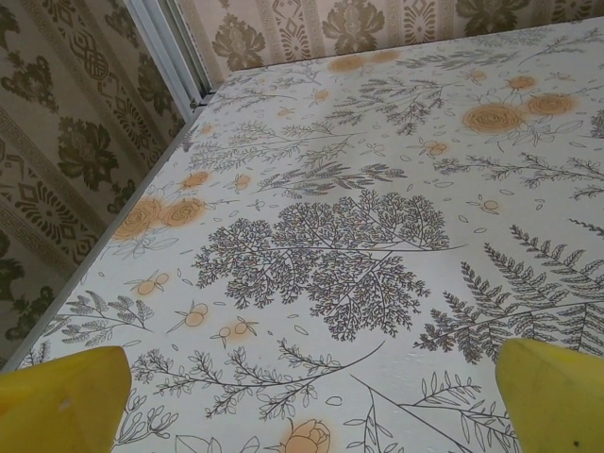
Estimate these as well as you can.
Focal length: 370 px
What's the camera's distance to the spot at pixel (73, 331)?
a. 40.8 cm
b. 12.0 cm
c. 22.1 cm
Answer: c
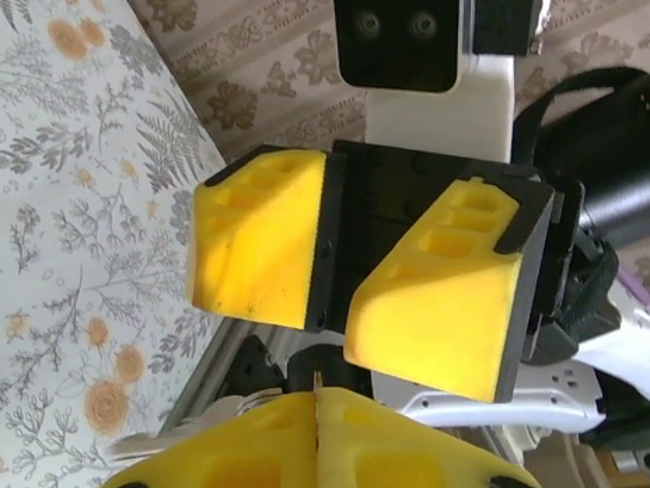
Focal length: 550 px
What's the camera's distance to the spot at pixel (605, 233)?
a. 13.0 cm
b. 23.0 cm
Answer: b
